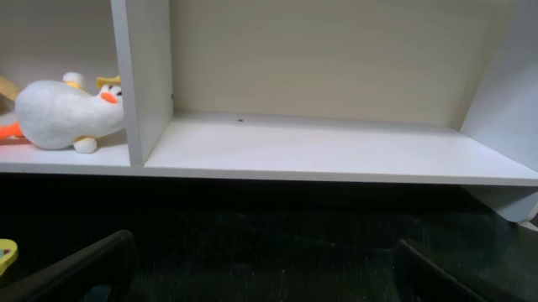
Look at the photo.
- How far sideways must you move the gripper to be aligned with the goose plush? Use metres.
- Approximately 0.216m to the left.
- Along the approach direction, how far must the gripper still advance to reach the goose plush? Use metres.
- Approx. 0.194m.
